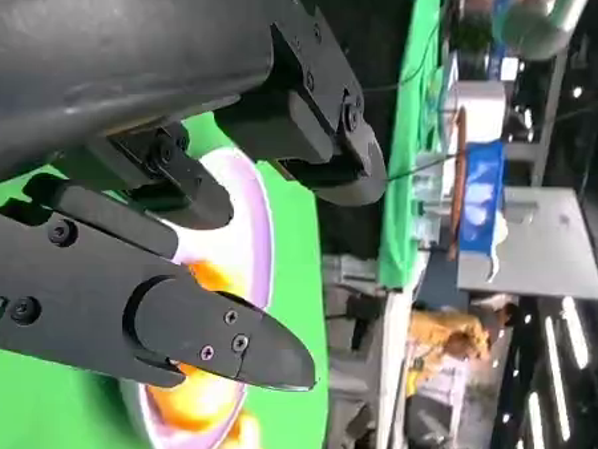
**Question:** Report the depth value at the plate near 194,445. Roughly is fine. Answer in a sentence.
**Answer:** I'd say 33 centimetres.

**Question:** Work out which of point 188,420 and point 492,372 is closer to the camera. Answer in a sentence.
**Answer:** I'd say point 188,420.

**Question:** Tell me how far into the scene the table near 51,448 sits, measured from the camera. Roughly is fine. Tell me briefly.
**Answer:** 23 centimetres, roughly.

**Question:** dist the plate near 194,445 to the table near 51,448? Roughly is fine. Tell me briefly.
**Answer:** Somewhere around 12 centimetres.

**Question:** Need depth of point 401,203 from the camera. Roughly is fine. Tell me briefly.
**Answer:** Estimated at 103 centimetres.

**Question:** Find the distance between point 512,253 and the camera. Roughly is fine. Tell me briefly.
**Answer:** Looks like 148 centimetres.

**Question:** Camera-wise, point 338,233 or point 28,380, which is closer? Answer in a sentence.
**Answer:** Pretty sure it's point 28,380.

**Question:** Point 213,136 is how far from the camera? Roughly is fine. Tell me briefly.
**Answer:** 36 centimetres.

